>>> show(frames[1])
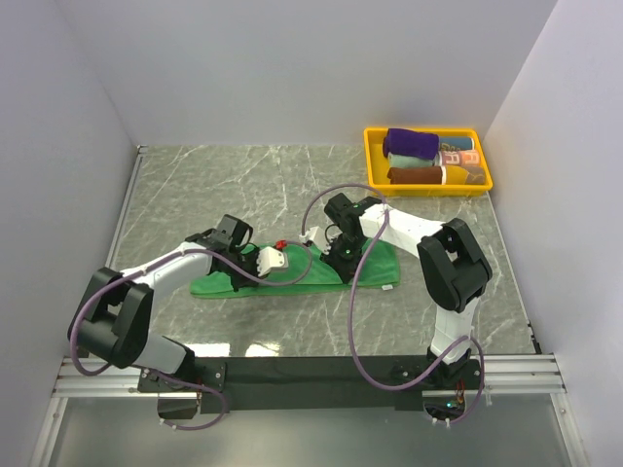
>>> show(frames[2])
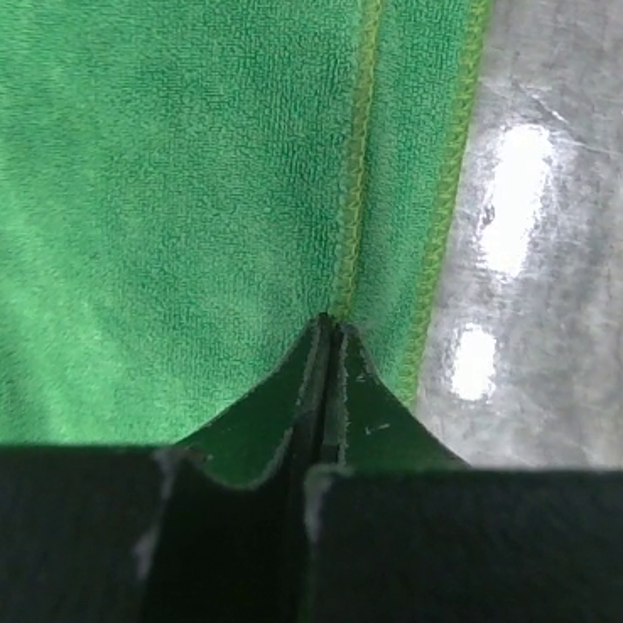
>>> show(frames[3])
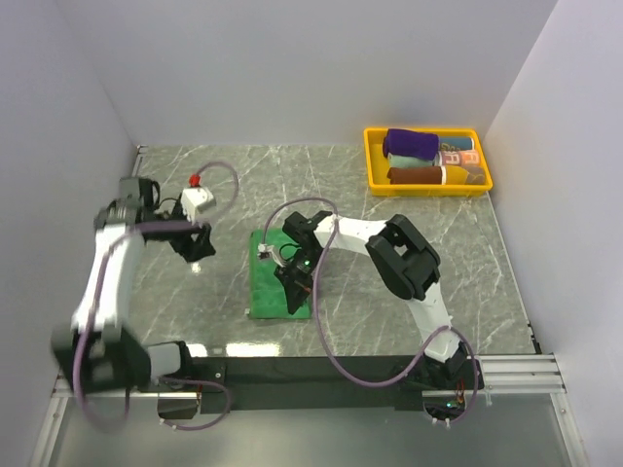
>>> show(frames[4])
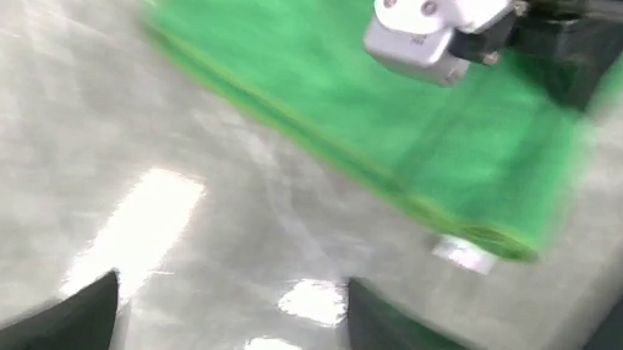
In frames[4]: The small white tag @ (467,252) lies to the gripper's right.
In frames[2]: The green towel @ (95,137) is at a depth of 152 millimetres.
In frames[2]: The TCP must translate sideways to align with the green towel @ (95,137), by 56 millimetres left.
